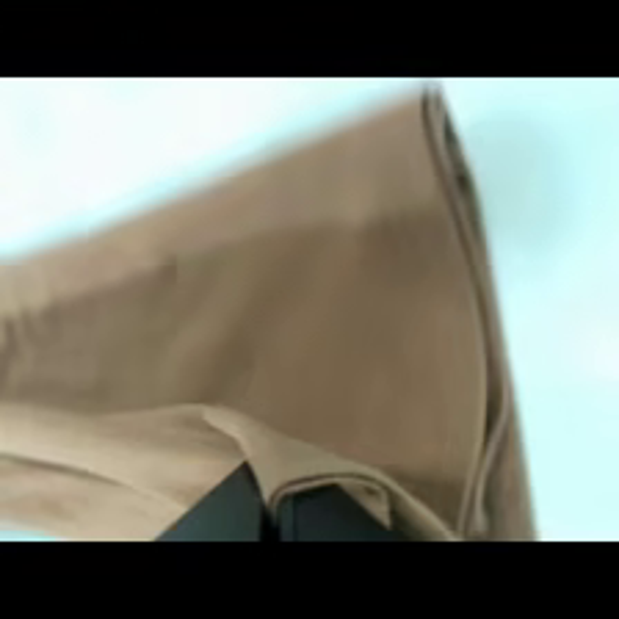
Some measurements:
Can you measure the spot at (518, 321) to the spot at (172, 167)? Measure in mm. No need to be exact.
159
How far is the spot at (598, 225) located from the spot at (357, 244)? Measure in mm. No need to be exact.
82
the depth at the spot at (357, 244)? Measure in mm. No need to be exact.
231
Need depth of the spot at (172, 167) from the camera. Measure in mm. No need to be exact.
275
